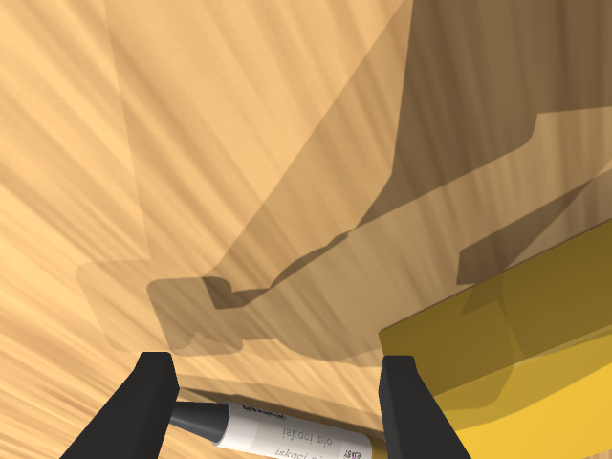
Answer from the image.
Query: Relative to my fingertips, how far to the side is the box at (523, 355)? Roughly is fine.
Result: Right 7 centimetres
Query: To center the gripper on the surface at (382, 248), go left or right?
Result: Right
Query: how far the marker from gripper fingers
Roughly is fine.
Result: Around 6 centimetres
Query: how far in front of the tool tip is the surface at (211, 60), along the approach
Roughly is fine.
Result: Around 1 centimetre
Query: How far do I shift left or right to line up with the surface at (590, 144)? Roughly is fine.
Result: Right 9 centimetres
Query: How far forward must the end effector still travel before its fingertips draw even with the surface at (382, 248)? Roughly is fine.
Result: Around 2 centimetres
